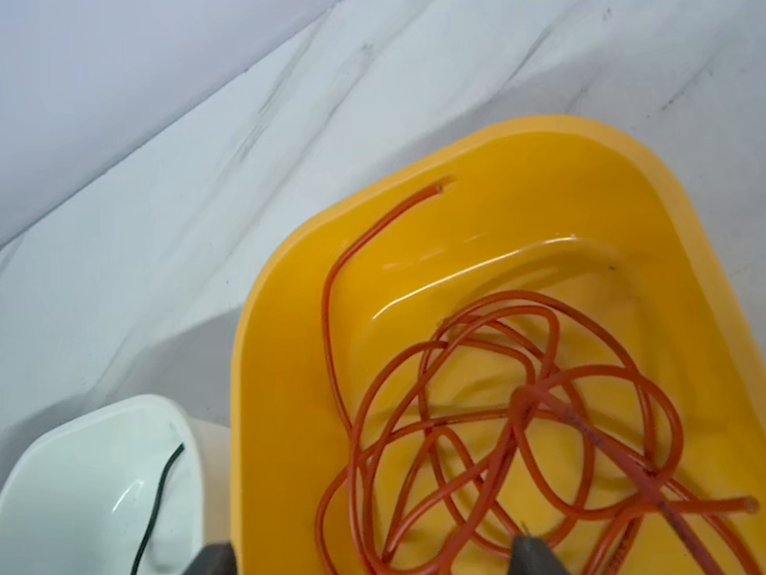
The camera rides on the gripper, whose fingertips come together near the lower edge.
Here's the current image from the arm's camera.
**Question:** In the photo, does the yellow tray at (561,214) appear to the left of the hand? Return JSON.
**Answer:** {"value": false}

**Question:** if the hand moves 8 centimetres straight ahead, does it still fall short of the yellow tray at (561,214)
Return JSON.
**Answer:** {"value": true}

